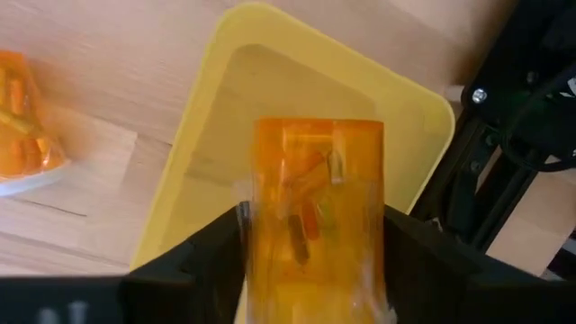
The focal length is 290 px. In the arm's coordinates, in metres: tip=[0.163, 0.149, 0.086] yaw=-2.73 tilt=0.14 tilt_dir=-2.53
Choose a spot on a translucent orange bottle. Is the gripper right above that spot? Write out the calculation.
Translucent orange bottle: pixel (317, 207)
Going straight down, the gripper lands at: (315, 212)
Gap right in the picture ≈ -0.003 m
Gap up in the picture ≈ 0.012 m
Picture right, in the arm's axes = (cos(yaw), sin(yaw)) = (cos(-2.73), sin(-2.73)) = (-0.916, -0.400)
Picture up, in the arm's axes = (-sin(yaw), cos(yaw)) = (0.400, -0.916)
Move = gap right · picture right + gap up · picture up = -0.003 · (-0.916, -0.400) + 0.012 · (0.400, -0.916) = (0.008, -0.010) m
New position = tip + move = (0.163, 0.149) + (0.008, -0.010) = (0.171, 0.139) m
Distance to move = √(0.008² + (-0.010)²) = 0.013 m
Lined up (within 0.02 m)? 0.013 < 0.02, so yes
